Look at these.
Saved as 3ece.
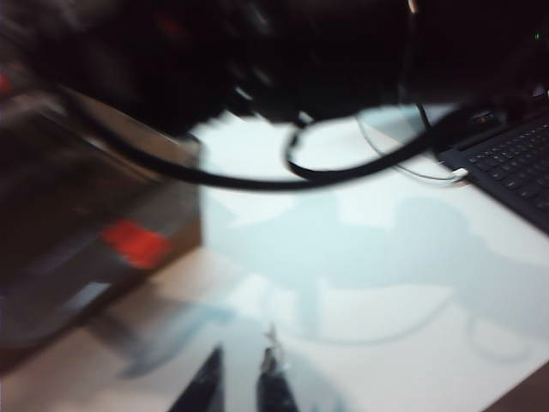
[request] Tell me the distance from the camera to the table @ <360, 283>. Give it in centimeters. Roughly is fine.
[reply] about 33 cm
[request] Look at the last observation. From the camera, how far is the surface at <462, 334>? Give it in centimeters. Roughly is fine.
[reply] about 30 cm
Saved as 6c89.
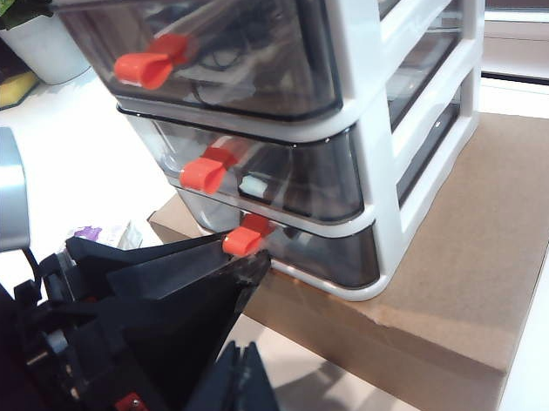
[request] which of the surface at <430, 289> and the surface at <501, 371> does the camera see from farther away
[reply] the surface at <430, 289>
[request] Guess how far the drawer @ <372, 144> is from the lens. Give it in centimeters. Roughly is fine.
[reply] about 15 cm
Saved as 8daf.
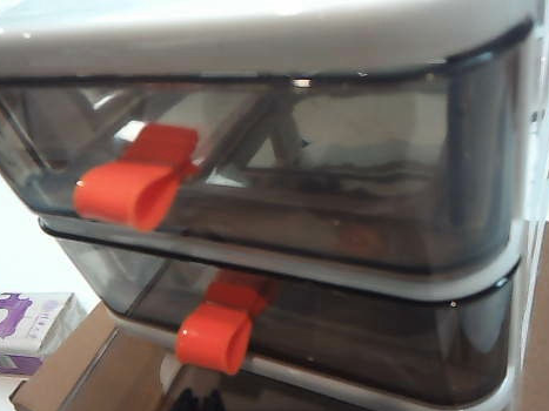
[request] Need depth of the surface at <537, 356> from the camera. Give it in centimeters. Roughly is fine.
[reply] about 19 cm
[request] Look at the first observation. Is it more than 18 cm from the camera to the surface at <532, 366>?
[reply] yes
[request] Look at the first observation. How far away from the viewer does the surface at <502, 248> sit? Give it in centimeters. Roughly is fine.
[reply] about 38 cm
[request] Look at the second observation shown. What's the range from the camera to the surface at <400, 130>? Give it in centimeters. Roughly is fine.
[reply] about 18 cm
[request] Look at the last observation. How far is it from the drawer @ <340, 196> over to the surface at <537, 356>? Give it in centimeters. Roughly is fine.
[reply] about 14 cm
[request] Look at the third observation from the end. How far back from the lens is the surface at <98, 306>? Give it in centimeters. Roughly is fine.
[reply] about 28 cm
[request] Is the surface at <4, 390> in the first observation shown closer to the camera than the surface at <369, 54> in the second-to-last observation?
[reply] no
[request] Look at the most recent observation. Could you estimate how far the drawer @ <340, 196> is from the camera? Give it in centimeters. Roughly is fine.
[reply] about 9 cm
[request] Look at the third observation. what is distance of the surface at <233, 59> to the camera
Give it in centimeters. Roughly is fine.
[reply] about 8 cm
